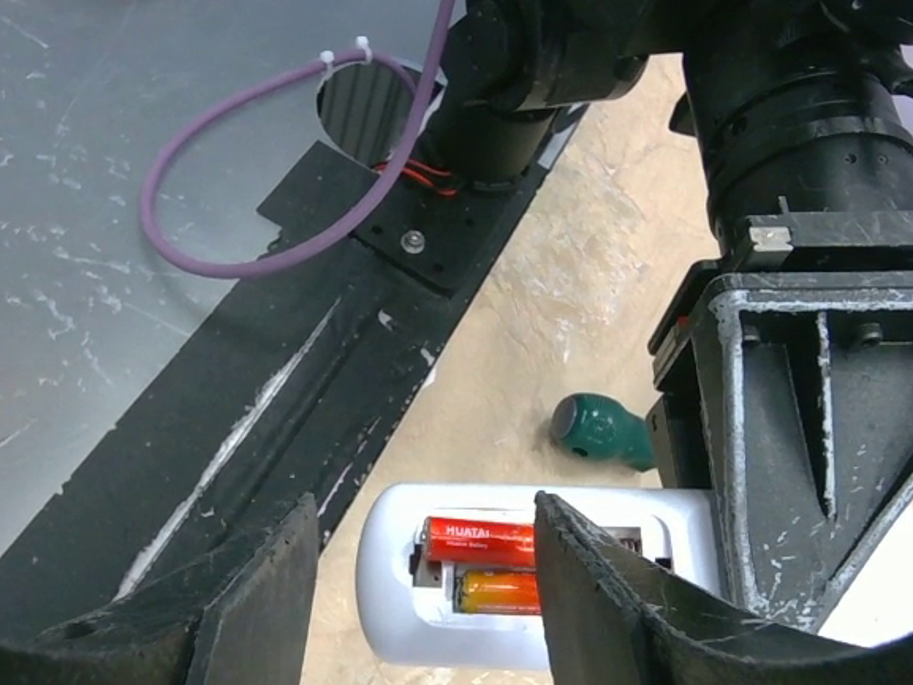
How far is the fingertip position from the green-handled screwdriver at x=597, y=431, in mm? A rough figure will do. approx 207 mm
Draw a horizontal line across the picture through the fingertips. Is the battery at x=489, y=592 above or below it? below
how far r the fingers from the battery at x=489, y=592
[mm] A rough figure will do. roughly 28 mm
